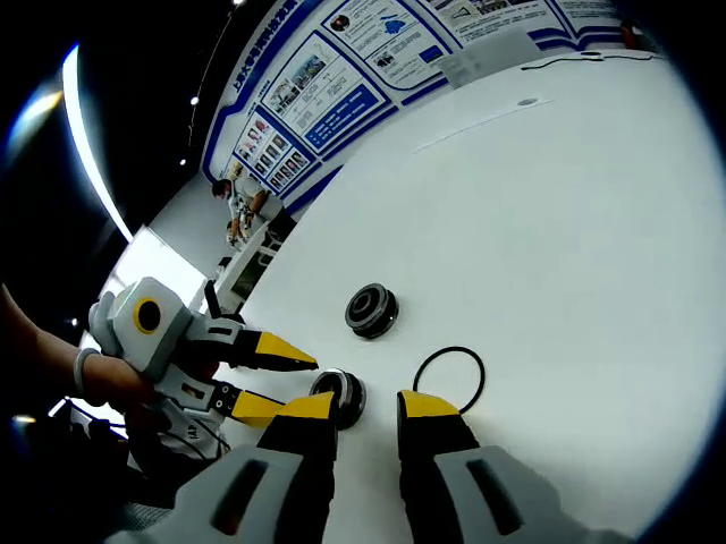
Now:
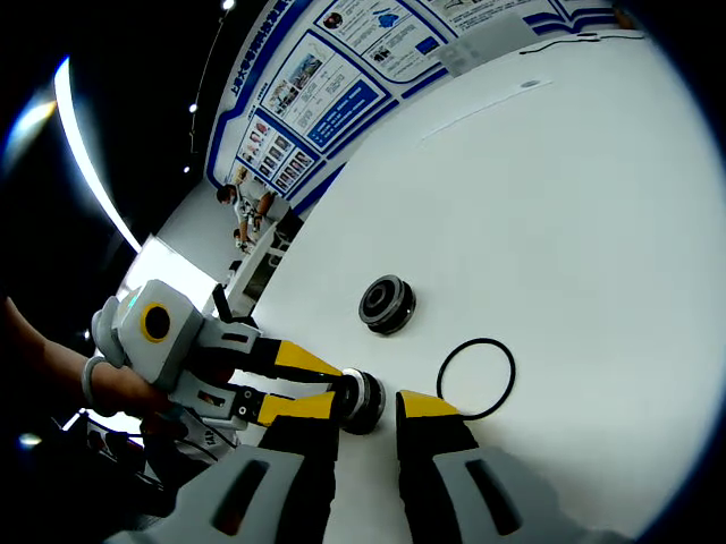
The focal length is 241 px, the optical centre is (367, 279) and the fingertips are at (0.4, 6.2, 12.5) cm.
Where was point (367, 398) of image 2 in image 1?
[349, 397]
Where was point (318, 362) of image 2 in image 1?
[294, 350]
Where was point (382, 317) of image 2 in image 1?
[367, 322]
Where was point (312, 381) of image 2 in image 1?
[289, 369]
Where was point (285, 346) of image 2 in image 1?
[265, 337]
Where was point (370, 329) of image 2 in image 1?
[355, 333]
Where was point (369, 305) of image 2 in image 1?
[355, 310]
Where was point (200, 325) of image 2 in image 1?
[188, 322]
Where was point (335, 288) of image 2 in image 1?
[323, 292]
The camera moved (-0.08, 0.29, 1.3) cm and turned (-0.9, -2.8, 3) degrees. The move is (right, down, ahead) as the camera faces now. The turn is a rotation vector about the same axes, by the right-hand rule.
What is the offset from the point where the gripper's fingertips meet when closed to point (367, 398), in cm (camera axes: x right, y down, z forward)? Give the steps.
Same point in image 1: (349, 397)
Lens distortion: small
Without the rotation = (349, 397) rotated by (0.9, 2.8, -3) degrees = (367, 393)
Shift in y = 393 - 398 = -5 px, too small to triangulate
Depth by eye ≈ 12.8 cm
Right of the camera ≈ 0.0 cm
Down from the camera ≈ 6.9 cm
From the fingertips = (right, down, depth) - fingertips = (0.0, 6.9, 12.8) - (0.4, 6.2, 12.5) = (-0.4, 0.7, 0.3) cm
Is that point where the fingertips would close? yes
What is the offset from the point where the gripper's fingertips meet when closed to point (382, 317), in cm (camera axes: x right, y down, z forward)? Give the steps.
Same point in image 1: (367, 322)
Lens distortion: small
Without the rotation = (367, 322) rotated by (0.9, 2.8, -3) degrees = (381, 318)
Shift in x = 381 - 382 = -1 px, too small to triangulate
Depth by eye ≈ 16.0 cm
Right of the camera = (x - centre x) · depth / focal length = (382 - 367) · 16.0 / 241 = 1.0 cm
Down from the camera = (y - centre y) · depth / focal length = (317 - 279) · 16.0 / 241 = 2.5 cm
From the fingertips = (right, down, depth) - fingertips = (1.0, 2.5, 16.0) - (0.4, 6.2, 12.5) = (0.6, -3.7, 3.5) cm
Is that point where the fingertips would close? no
